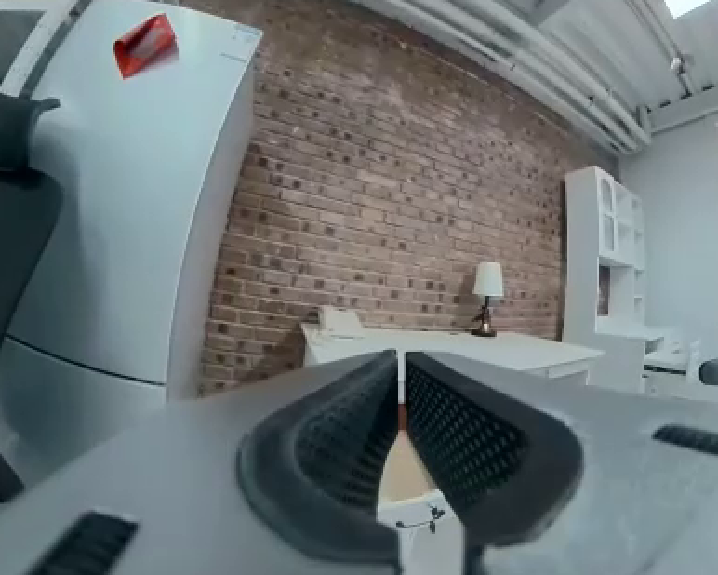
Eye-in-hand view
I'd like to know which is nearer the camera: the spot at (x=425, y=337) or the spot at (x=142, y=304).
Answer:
The spot at (x=142, y=304)
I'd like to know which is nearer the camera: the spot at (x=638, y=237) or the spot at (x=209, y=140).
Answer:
The spot at (x=209, y=140)
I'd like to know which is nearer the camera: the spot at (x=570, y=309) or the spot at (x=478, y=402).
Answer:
The spot at (x=478, y=402)
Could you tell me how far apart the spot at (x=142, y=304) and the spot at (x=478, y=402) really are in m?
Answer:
0.63 meters
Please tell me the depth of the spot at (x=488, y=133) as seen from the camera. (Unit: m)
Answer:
1.46 meters
